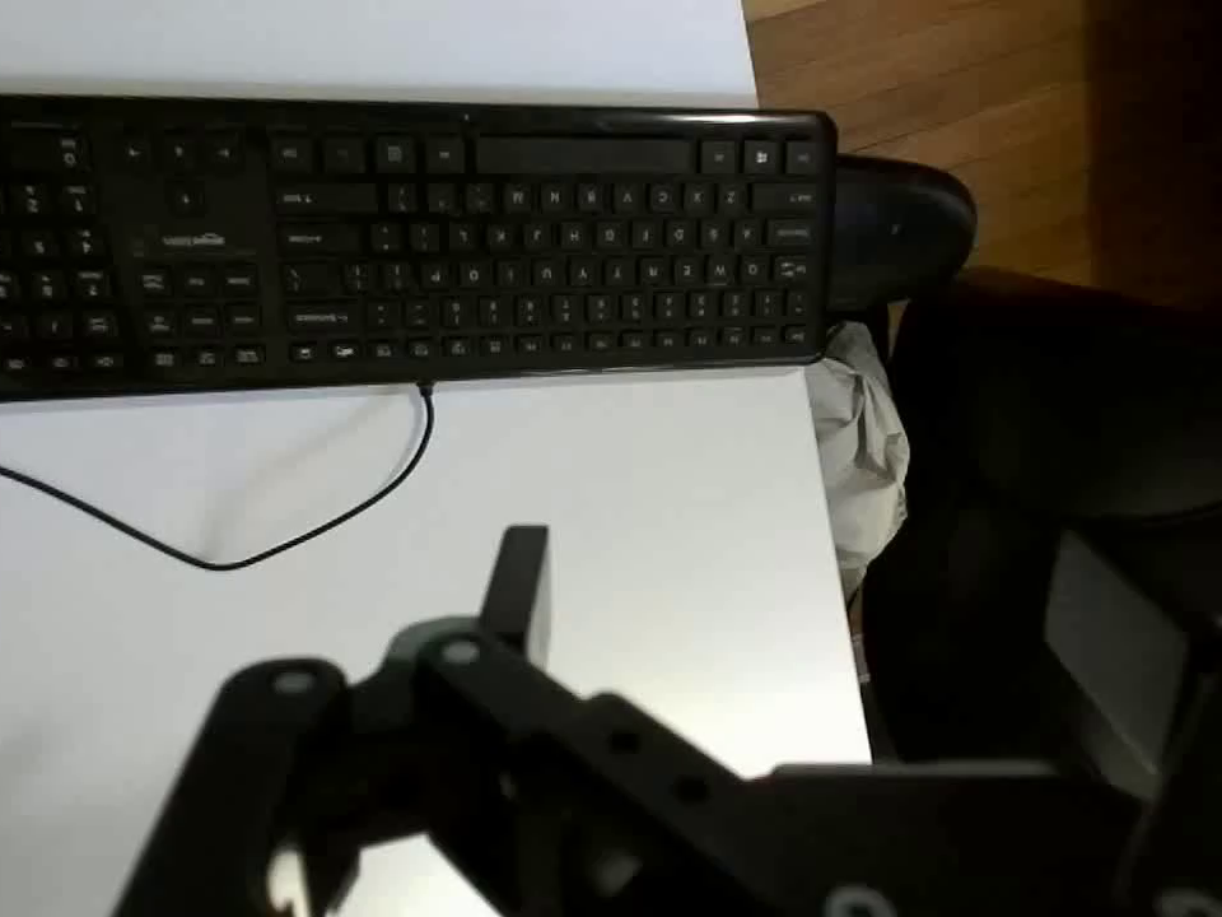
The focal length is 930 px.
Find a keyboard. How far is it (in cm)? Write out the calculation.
Location: (359, 250)
Opposite edges: (350, 383), (355, 101)
Apparent size = √((355 - 350)² + (383 - 101)²) = 282 px
Real size ≈ 13.6 cm
Depth = focal length · real size / apparent size = 930 · 13.6 / 282 = 44.9 cm
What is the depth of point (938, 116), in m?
1.338
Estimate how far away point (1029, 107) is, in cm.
136.3
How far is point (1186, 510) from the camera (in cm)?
68.4
